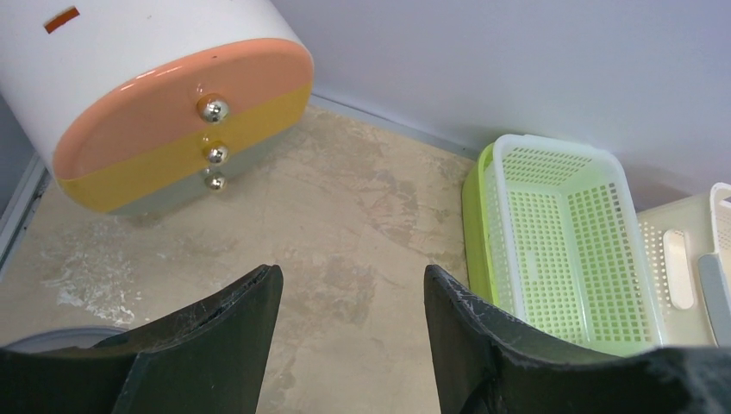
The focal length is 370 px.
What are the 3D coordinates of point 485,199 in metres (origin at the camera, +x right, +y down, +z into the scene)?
(0.159, -0.016, 0.513)

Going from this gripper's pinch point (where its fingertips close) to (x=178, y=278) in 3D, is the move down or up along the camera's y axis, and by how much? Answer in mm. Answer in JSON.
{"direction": "down", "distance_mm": 53}

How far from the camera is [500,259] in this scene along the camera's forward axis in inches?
18.80

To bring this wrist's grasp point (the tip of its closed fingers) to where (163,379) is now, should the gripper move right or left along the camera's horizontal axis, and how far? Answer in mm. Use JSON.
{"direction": "left", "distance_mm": 28}

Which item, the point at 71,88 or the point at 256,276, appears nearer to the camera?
the point at 256,276

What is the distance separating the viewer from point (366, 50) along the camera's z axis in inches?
18.58

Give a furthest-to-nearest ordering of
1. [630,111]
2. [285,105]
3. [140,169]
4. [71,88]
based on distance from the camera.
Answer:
1. [630,111]
2. [285,105]
3. [140,169]
4. [71,88]

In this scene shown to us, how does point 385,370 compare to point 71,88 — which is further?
point 385,370

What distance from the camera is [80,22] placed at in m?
0.223

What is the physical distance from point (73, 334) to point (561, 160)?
68.0cm

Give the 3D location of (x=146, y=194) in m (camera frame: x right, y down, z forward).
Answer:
(-0.210, -0.015, 0.345)

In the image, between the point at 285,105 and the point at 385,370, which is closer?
the point at 285,105

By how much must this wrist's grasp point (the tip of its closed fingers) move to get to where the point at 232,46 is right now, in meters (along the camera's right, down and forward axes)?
(-0.086, -0.135, 0.100)

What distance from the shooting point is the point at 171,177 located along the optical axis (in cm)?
34.4

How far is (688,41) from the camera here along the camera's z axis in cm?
39.7

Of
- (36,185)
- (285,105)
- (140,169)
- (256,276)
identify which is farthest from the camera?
(36,185)

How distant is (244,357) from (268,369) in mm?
369

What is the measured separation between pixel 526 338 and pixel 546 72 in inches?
18.67

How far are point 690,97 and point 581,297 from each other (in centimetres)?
33.2

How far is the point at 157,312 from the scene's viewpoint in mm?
407

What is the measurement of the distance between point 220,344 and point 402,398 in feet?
1.483

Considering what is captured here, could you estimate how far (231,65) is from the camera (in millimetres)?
257

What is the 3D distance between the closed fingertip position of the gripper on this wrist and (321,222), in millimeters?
362

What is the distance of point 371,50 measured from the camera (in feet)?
1.545

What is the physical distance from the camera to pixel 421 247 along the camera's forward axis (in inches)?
21.67

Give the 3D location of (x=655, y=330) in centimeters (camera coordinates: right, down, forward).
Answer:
(41.6, 17.5, 53.5)

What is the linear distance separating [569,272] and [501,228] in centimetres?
24.0
